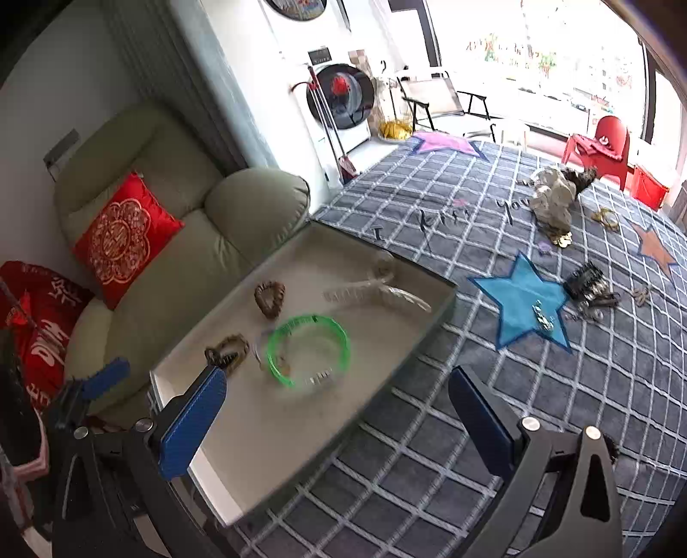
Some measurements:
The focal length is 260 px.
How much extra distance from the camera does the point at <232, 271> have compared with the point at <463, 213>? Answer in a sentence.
The range offset of the point at <232, 271> beyond the point at <463, 213> is 25.2 centimeters.
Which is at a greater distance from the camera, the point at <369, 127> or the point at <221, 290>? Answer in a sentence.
Given the point at <369, 127> and the point at <221, 290>, the farther one from the lens is the point at <369, 127>.
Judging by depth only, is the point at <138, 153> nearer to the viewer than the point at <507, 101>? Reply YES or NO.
YES.
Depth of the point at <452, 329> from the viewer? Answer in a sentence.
The estimated depth of the point at <452, 329> from the camera is 23.1 centimeters.
